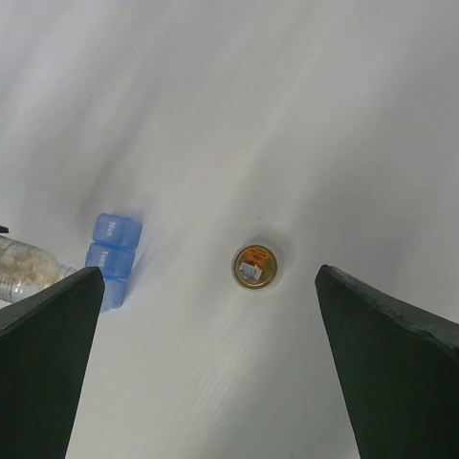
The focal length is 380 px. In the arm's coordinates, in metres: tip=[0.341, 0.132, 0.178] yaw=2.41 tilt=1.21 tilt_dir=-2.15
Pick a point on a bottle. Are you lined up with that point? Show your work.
Bottle: pixel (9, 270)
Going straight down, the gripper lands at: (287, 308)
Offset right in the picture ~ -0.206 m
Offset up in the picture ~ 0.030 m
Picture right, in the arm's axes = (cos(yaw), sin(yaw)) = (cos(2.41), sin(2.41)) = (-0.744, 0.668)
Picture up, in the arm's axes = (-sin(yaw), cos(yaw)) = (-0.668, -0.744)
Move = offset right * picture right + offset up * picture up = -0.206 * (-0.744, 0.668) + 0.030 * (-0.668, -0.744) = (0.133, -0.160) m
Target = tip + move = (0.341, 0.132) + (0.133, -0.160) = (0.474, -0.028) m
Length of the move = sqrt(0.133**2 + (-0.160)**2) = 0.208 m
Lined up (within 0.02 m)? 0.208 >= 0.02, so no
